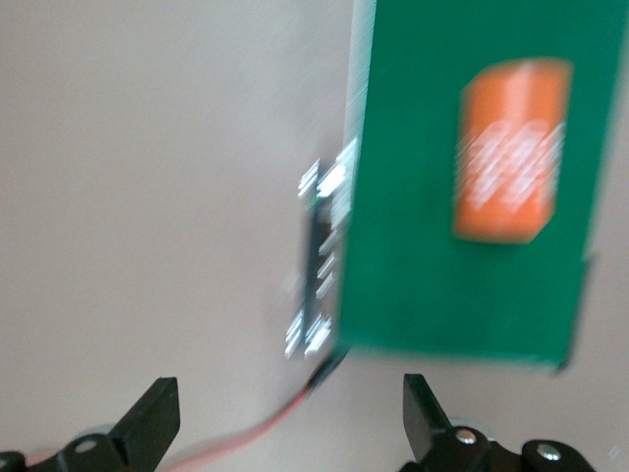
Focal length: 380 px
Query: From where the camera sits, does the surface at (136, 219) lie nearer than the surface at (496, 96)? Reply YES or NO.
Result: NO
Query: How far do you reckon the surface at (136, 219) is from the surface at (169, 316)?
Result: 3.3 inches
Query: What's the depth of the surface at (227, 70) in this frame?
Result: 11.3 inches
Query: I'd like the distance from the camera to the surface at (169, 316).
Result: 12.6 inches
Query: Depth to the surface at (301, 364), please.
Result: 12.7 inches
